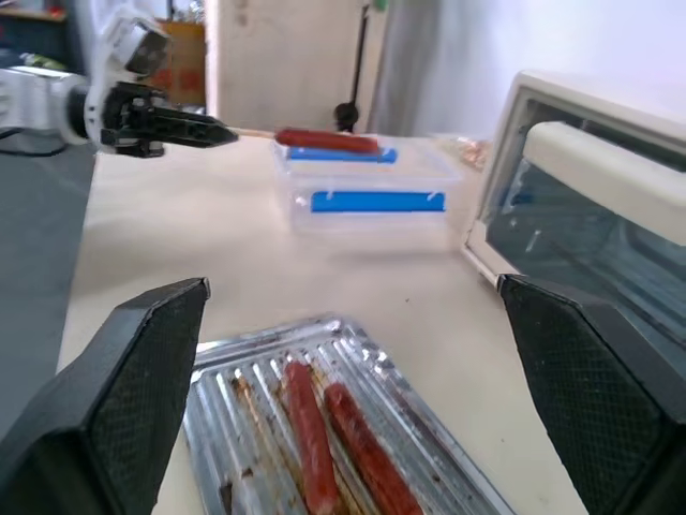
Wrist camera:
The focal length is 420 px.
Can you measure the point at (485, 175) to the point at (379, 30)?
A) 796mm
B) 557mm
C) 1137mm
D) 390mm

A

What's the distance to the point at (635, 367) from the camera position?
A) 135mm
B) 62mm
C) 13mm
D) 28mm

B

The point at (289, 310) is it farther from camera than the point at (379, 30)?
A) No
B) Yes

A

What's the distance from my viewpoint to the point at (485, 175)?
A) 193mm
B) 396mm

B

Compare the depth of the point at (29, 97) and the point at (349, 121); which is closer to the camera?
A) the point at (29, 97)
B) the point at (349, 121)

A

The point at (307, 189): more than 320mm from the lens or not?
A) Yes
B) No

A

